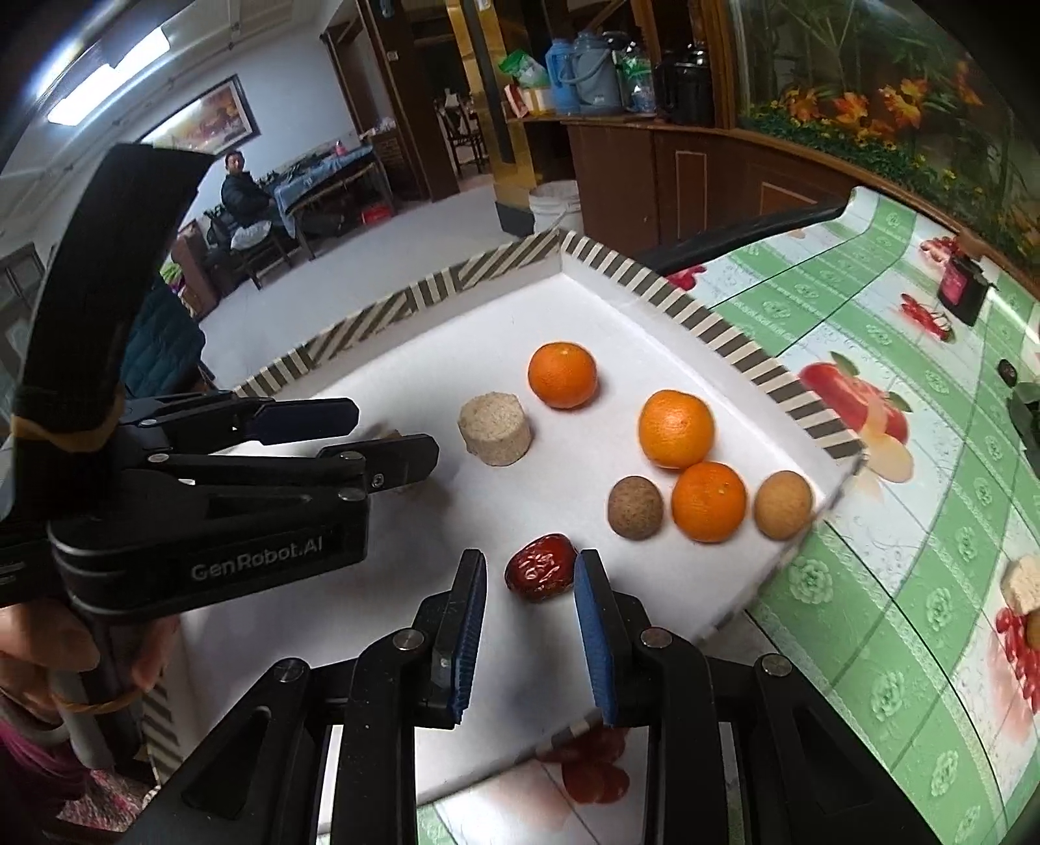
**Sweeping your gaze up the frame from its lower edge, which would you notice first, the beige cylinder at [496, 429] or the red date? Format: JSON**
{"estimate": "the red date"}

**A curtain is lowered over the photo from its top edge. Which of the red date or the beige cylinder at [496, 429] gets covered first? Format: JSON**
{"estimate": "the beige cylinder"}

